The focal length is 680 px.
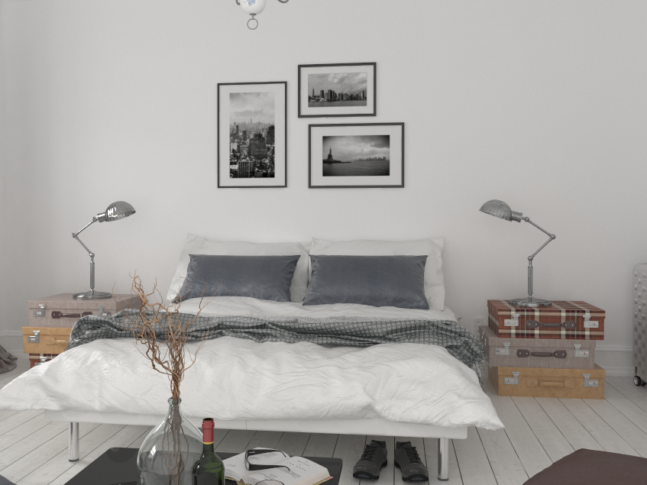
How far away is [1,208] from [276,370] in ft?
11.7

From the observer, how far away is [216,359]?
2987mm

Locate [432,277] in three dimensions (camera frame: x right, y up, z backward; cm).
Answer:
(75, -24, -471)

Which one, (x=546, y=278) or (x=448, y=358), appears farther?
(x=546, y=278)

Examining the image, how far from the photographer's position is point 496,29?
16.3 feet

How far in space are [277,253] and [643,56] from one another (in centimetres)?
296

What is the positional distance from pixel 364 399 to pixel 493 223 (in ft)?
8.60

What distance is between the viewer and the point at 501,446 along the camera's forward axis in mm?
3377

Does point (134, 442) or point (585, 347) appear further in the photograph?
point (585, 347)

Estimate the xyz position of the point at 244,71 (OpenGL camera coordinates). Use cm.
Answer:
(-61, 132, -518)

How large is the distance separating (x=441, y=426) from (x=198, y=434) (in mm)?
1147

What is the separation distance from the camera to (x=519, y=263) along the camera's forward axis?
501 centimetres

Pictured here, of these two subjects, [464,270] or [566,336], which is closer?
[566,336]

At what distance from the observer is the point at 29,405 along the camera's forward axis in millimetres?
2910

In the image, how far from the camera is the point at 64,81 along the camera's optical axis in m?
5.34

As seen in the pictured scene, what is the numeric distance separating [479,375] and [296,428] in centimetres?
101

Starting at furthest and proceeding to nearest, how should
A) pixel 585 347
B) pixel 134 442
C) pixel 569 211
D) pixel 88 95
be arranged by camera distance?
pixel 88 95 → pixel 569 211 → pixel 585 347 → pixel 134 442

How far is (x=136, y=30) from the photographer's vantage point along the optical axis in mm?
5266

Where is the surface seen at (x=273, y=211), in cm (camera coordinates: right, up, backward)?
(-39, 24, -519)

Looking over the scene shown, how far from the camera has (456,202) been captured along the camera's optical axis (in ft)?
16.5

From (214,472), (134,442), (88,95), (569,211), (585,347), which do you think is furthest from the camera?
(88,95)

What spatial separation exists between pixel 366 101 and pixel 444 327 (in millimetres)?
2393

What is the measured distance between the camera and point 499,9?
4.97 metres
